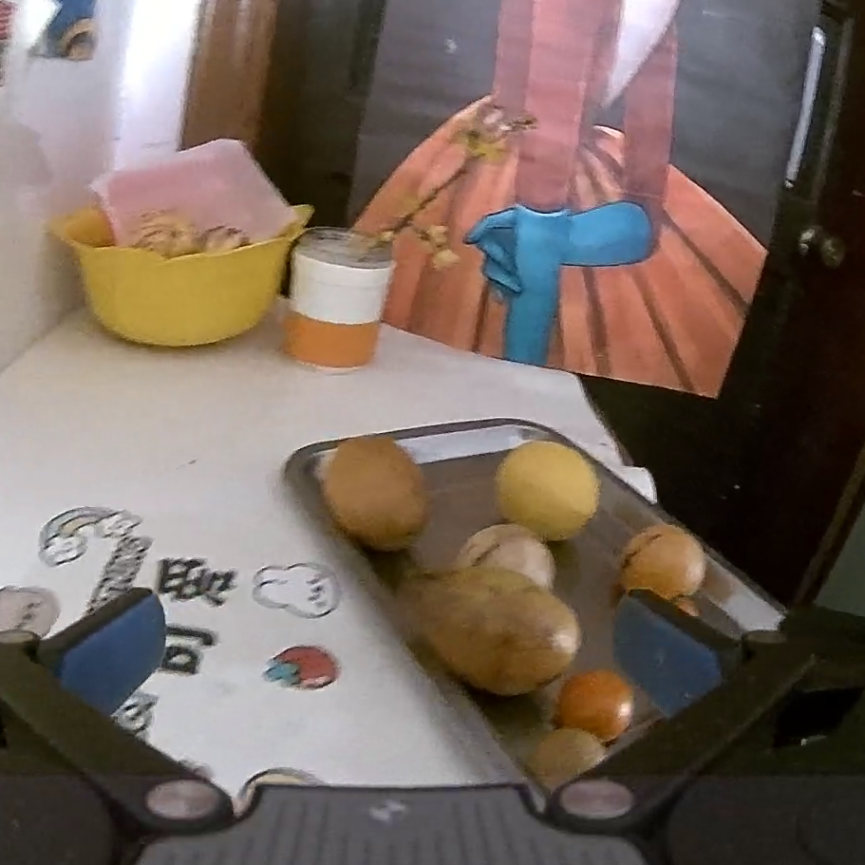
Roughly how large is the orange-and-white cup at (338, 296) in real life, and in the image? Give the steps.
Actual size ≈ 11.8 cm
Edge pixels: (332, 369), (345, 230)
Apparent size = √((345 - 332)² + (369 - 230)²) = 140 px
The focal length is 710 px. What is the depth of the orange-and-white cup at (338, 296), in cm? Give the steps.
Distance = focal length · actual size / apparent size = 710 · 11.8 / 140 = 59.8 cm
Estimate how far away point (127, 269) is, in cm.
49.3
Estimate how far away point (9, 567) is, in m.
0.299
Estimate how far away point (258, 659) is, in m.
0.286
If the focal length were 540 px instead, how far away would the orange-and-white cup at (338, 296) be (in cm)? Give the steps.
Distance = focal length · actual size / apparent size = 540 · 11.8 / 140 = 45.5 cm
